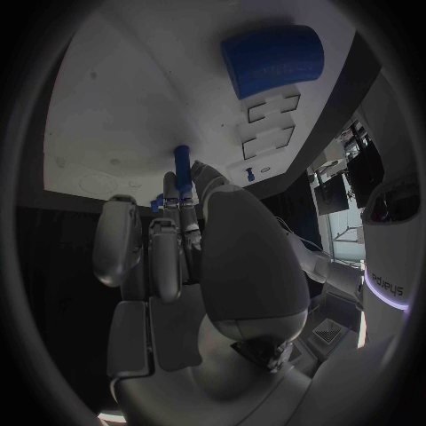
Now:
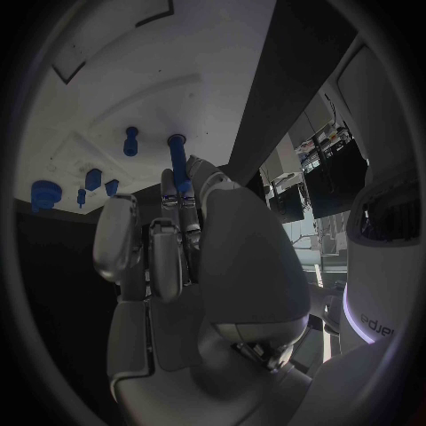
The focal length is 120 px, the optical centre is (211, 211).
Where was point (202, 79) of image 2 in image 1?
[284, 147]
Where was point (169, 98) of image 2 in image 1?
[269, 155]
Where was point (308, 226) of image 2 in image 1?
[354, 217]
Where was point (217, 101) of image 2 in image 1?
[287, 151]
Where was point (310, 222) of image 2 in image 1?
[355, 212]
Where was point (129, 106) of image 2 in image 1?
[253, 159]
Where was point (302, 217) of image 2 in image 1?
[346, 207]
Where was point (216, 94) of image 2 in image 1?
[287, 149]
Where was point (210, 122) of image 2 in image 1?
[282, 158]
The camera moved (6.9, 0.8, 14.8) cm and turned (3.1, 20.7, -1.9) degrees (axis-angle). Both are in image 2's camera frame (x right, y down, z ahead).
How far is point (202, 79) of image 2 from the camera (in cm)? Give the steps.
In image 1: (284, 147)
Lens distortion: too large to triangulate
Estimated depth ≈ 7.5 cm
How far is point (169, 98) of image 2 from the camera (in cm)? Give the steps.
In image 1: (269, 155)
Lens distortion: too large to triangulate
Estimated depth ≈ 7.9 cm
